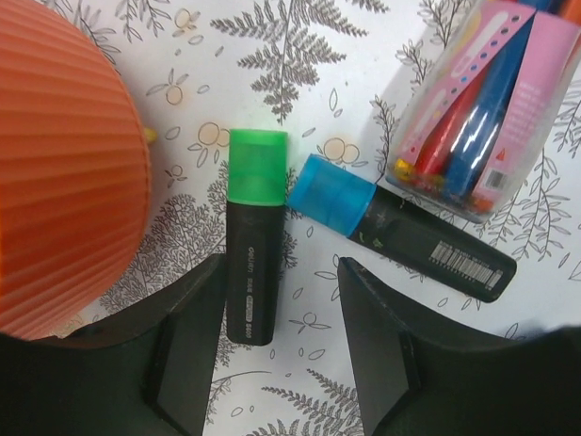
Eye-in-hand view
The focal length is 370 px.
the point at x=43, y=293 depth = 11.5 cm.
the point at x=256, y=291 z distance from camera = 17.5 cm.
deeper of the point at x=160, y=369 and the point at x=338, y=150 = The point at x=338, y=150.
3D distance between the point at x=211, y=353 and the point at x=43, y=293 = 5.7 cm.
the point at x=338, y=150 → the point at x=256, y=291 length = 7.6 cm.
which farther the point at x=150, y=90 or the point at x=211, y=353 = The point at x=150, y=90.
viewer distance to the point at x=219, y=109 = 17.3 cm.
